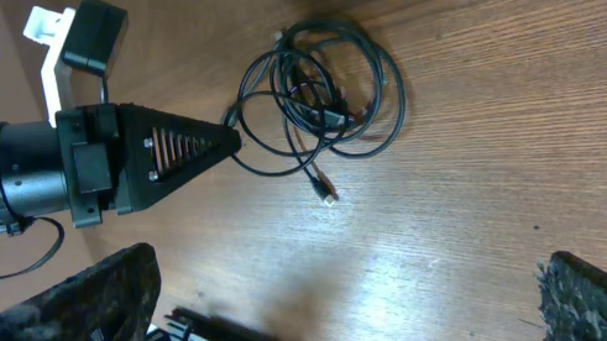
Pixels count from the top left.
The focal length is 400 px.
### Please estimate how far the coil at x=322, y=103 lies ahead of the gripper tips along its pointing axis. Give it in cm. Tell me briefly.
The coil at x=322, y=103: 22.4 cm.

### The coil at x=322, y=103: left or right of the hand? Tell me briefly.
left

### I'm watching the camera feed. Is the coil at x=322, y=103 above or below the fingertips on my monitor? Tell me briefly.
In the frame, the coil at x=322, y=103 is above the fingertips.

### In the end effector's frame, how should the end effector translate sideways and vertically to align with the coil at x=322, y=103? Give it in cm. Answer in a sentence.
It's 2.8 cm left and 4.8 cm down in the gripper's frame.

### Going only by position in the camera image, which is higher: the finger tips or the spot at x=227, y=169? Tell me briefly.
The spot at x=227, y=169 is higher in the camera image.

